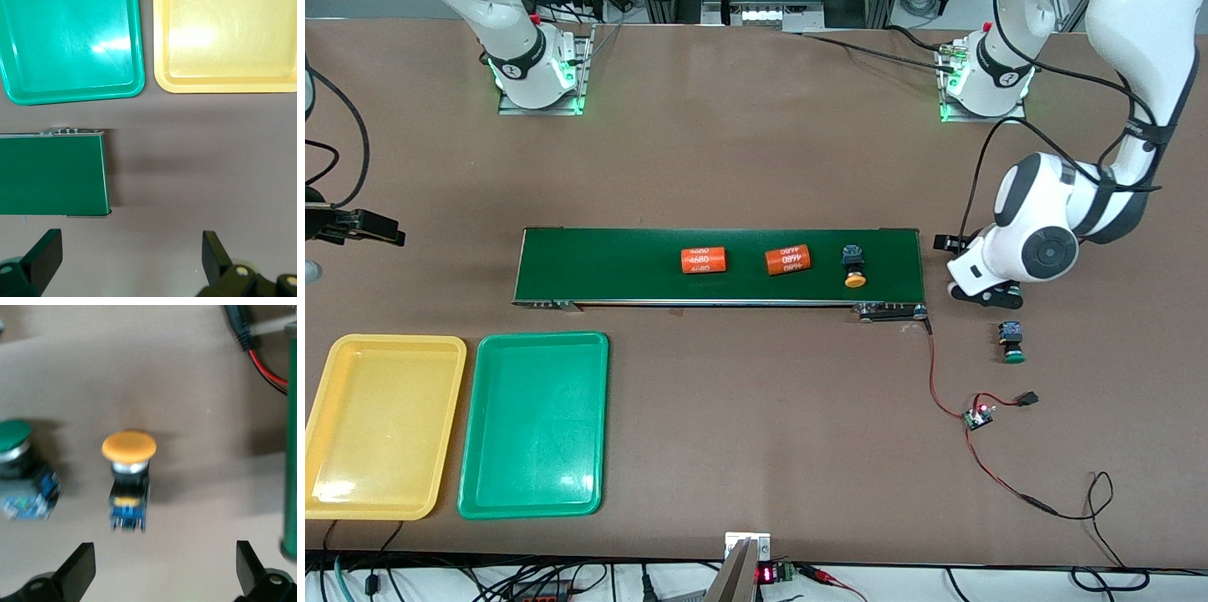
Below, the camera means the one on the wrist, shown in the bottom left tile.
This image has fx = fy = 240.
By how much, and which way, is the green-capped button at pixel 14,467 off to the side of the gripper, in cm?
Estimate: 11.3 cm left.

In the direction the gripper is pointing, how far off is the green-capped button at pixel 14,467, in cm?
About 1.5 cm, forward only.

